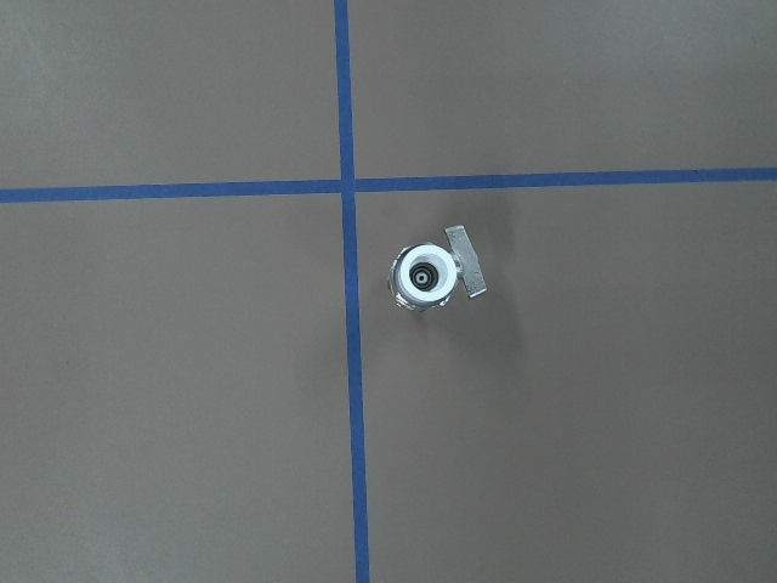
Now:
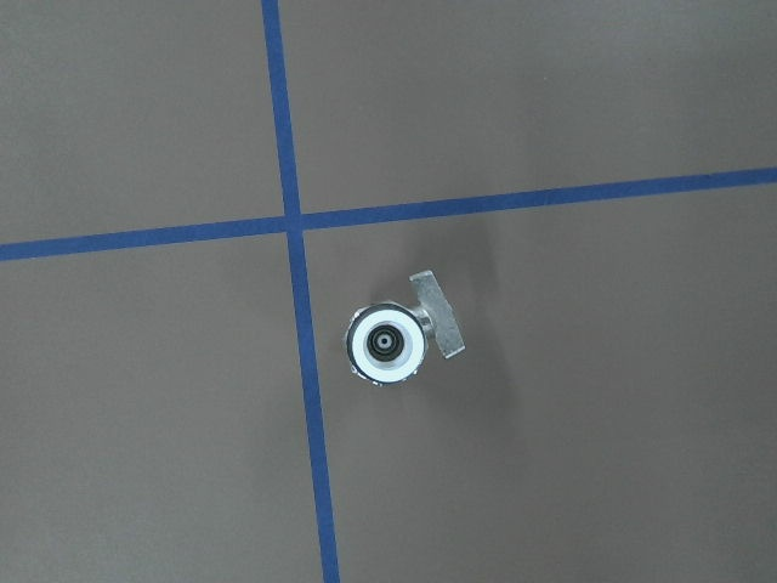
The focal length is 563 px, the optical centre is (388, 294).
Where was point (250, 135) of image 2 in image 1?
[318, 111]
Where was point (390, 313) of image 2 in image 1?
[431, 248]
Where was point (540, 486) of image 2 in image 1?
[539, 420]
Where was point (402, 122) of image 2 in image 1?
[443, 109]
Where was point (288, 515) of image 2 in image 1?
[326, 428]
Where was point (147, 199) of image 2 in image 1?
[230, 158]
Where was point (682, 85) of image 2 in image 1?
[678, 94]
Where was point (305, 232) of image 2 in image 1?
[357, 194]
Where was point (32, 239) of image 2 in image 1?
[133, 184]
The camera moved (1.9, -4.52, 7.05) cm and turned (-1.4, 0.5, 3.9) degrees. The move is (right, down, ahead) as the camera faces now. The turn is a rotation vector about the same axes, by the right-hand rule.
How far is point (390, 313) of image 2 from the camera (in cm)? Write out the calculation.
Same point in image 1: (431, 248)
Lens distortion: small
Without the rotation = (431, 248) rotated by (1.4, -0.5, -3.9) degrees = (422, 232)
Disparity in y = 232 − 313 = -81 px
Pixels from centre = 232 − 294 = -62 px
Depth = (focal length × move down − pixels from centre × move ahead) / disparity = (563 × (-4.52) − (-62) × 7.05) / (-81) = (-2544.76 − (-437.1)) / (-81) = -2107.66 / (-81) = 26.0 cm
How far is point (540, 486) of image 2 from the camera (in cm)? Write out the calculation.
Same point in image 1: (539, 420)
Lens distortion: small
Without the rotation = (539, 420) rotated by (1.4, -0.5, -3.9) degrees = (541, 395)
Disparity in y = 395 − 486 = -91 px
Pixels from centre = 395 − 294 = 101 px
Depth = (focal length × move down − pixels from centre × move ahead) / disparity = (563 × (-4.52) − 101 × 7.05) / (-91) = (-2544.76 − 712.05) / (-91) = -3256.81 / (-91) = 35.8 cm
